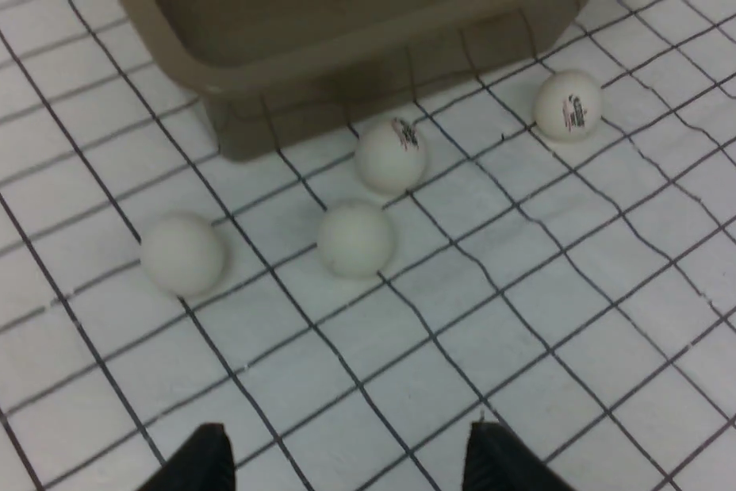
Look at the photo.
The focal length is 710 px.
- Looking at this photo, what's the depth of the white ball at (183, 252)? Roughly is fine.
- 341 mm
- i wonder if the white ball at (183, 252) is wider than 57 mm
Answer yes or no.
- no
